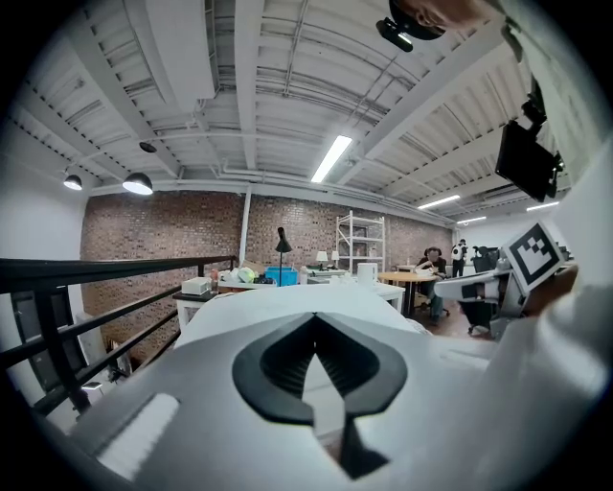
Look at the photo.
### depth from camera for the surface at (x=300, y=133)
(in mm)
2063 millimeters

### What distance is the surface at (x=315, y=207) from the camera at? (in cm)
349 centimeters

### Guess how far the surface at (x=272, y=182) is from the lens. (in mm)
3210 millimeters

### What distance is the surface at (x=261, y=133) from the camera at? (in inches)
80 inches

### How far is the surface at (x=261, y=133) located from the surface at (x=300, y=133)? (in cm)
66 centimeters

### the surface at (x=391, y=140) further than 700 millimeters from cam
Yes

